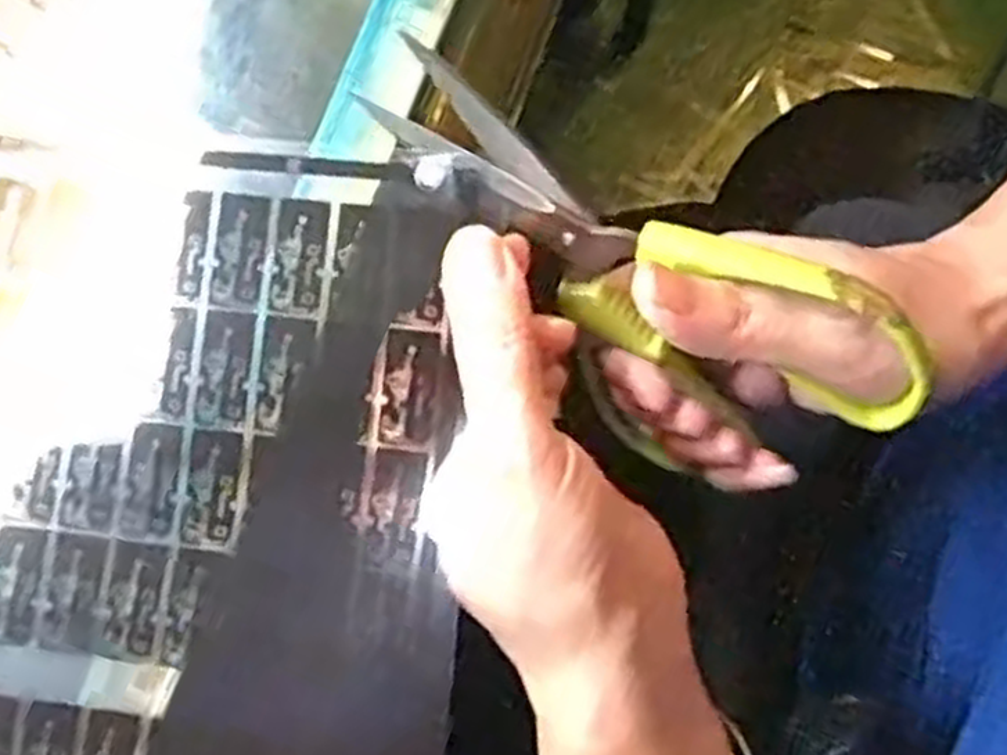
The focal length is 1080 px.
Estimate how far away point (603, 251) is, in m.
0.275
